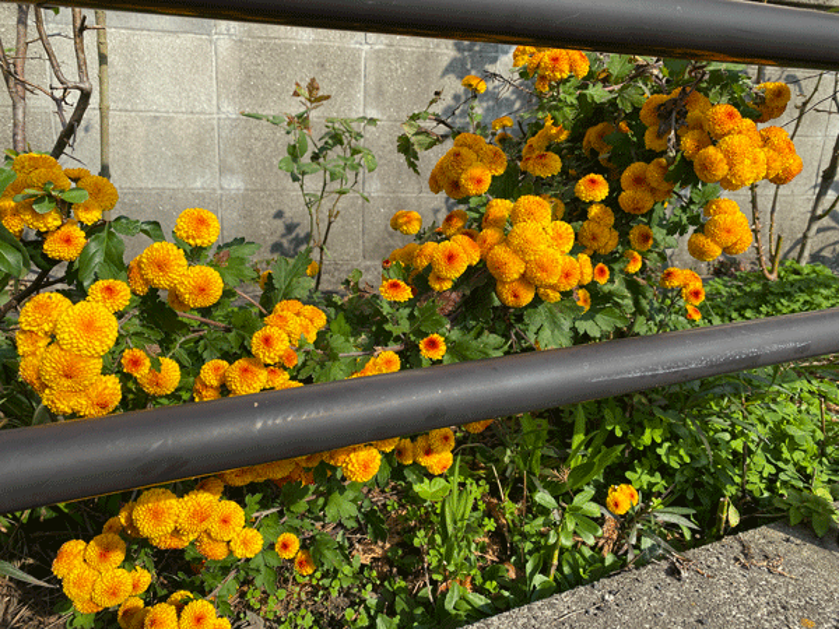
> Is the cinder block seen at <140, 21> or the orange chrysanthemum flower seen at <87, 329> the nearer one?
The orange chrysanthemum flower.
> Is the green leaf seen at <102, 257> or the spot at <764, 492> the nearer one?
The green leaf seen at <102, 257>.
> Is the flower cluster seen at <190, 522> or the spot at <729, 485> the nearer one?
The flower cluster seen at <190, 522>.
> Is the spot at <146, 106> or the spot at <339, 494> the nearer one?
The spot at <339, 494>.
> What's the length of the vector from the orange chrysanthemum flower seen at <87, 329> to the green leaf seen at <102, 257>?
0.137 meters.
